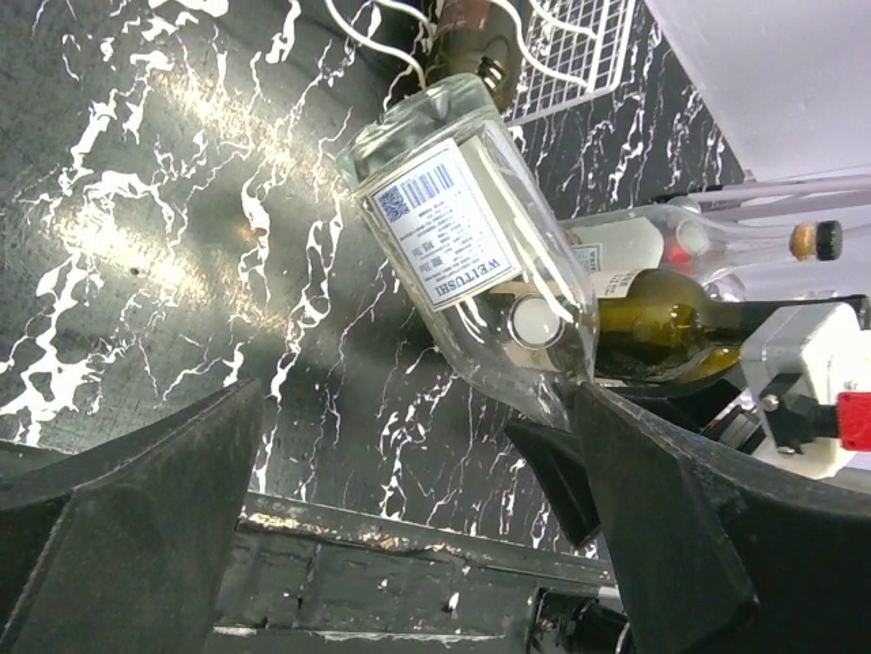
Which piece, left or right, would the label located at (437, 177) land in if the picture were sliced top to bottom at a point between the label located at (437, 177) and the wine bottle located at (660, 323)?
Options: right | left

left

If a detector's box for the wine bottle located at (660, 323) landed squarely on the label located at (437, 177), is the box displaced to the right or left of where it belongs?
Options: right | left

left

